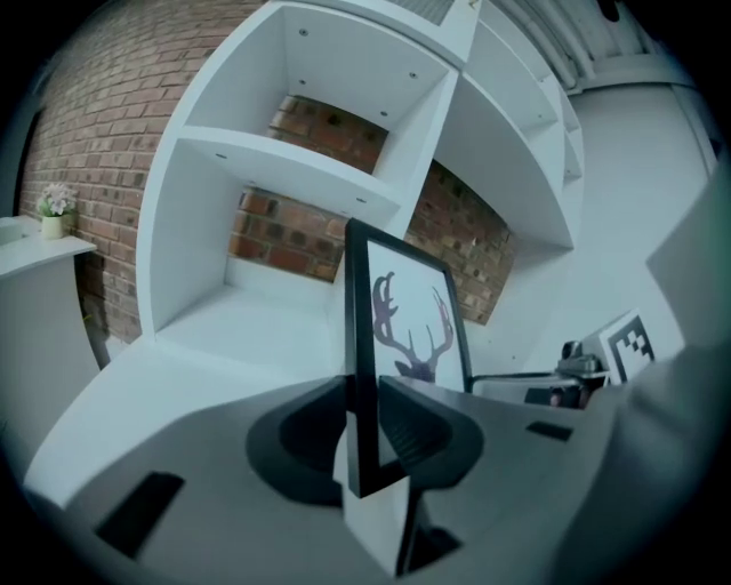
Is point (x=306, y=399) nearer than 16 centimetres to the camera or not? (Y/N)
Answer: Y.
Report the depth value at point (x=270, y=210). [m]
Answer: 0.39 metres.
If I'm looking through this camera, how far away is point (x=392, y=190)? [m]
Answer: 0.16 metres.
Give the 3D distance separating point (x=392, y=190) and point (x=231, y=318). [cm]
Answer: 30 centimetres.
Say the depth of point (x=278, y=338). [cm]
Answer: 26 centimetres.
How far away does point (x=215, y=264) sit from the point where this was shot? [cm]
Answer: 27 centimetres.
